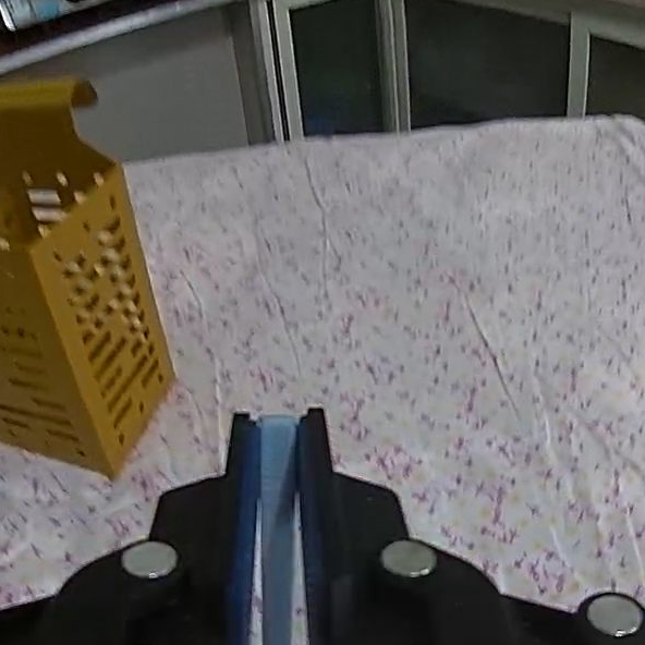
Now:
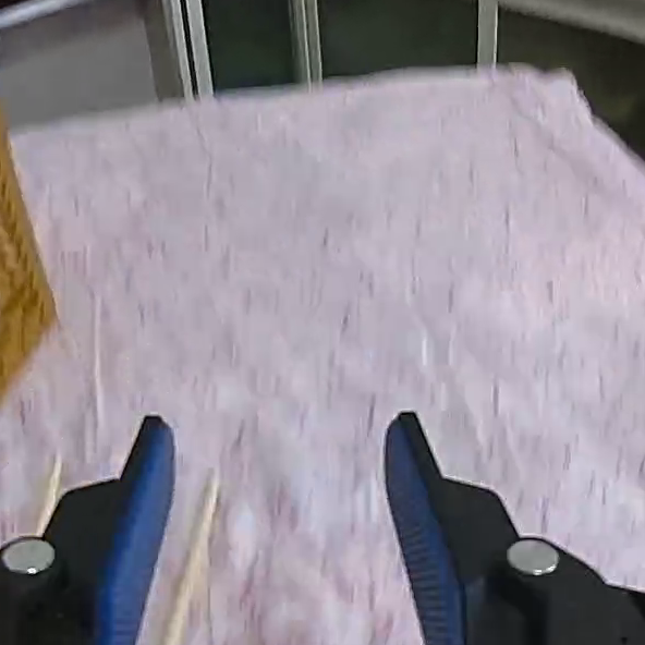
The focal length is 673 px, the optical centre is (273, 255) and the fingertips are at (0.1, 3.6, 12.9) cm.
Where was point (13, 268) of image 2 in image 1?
[136, 341]
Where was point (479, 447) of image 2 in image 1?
[601, 537]
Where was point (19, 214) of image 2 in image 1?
[142, 285]
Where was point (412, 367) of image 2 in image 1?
[537, 451]
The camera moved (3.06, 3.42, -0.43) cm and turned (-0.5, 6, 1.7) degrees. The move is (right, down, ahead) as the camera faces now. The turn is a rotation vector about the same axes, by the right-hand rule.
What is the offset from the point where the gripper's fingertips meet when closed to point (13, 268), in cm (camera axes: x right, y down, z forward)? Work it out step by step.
In image 1: (136, 341)
Lens distortion: large, but it mostly cancels out here
Corrected for the turn = (136, 341) rotated by (0.5, -6, -1.7) degrees = (64, 342)
Disparity in y = 342 − 268 = 74 px
Pixels from centre = 342 − 255 = 87 px
Depth = (focal length × move down − pixels from centre × move ahead) / disparity = (673 × 3.42 − 87 × (-0.43)) / 74 = (2301.66 − (-37.41)) / 74 = 2339.07 / 74 = 31.6 cm
Right of the camera ≈ -12.9 cm
Down from the camera ≈ 0.7 cm
Offset = (right, down, depth) − fingertips = (-12.9, 0.7, 31.6) − (0.1, 3.6, 12.9) = (-13.0, -2.9, 18.7) cm
Between the fingers? no
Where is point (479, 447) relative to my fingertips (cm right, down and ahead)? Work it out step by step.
In image 1: (601, 537)
Lens distortion: too large to triangulate
Depth by eye ≈ 26.2 cm
Right of the camera ≈ 8.6 cm
Down from the camera ≈ 8.0 cm
Offset = (right, down, depth) − fingertips = (8.6, 8.0, 26.2) − (0.1, 3.6, 12.9) = (8.5, 4.4, 13.3) cm
Between the fingers? no
